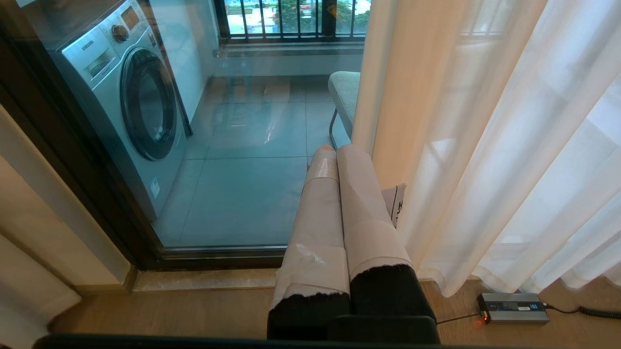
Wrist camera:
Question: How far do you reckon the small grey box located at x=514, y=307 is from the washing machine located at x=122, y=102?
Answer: Looks like 58.2 inches.

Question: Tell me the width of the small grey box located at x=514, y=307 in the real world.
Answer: Somewhere near 4.1 inches.

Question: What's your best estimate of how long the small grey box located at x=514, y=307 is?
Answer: Roughly 9.3 inches.

